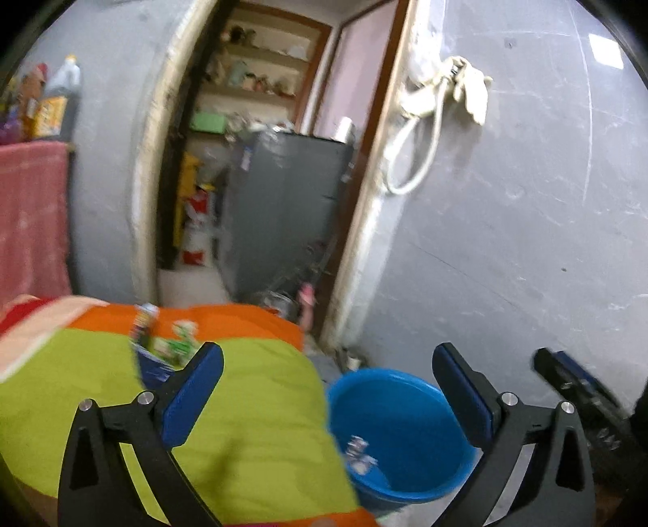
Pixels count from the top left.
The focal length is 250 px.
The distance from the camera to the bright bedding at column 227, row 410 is 18.6cm.
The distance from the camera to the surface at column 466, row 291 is 63.0cm.
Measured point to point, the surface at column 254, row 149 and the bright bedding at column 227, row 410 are 96.9cm apart.
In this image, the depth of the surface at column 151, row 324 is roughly 23.4cm.
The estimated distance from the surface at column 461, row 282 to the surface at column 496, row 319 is 15.7cm.
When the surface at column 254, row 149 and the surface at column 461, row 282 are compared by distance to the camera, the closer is the surface at column 461, row 282.
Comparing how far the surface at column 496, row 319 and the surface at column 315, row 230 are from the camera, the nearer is the surface at column 496, row 319.
